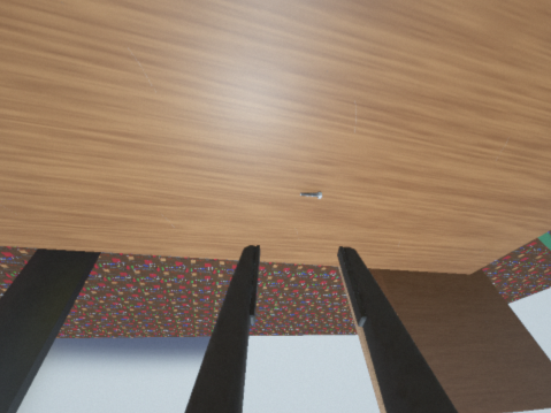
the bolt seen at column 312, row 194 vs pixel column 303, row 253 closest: the bolt seen at column 312, row 194
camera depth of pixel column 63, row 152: 18.5 cm
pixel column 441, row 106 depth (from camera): 17.9 cm
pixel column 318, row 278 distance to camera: 243.0 cm
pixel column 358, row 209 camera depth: 26.4 cm
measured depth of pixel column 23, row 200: 21.9 cm
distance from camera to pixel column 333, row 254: 33.5 cm
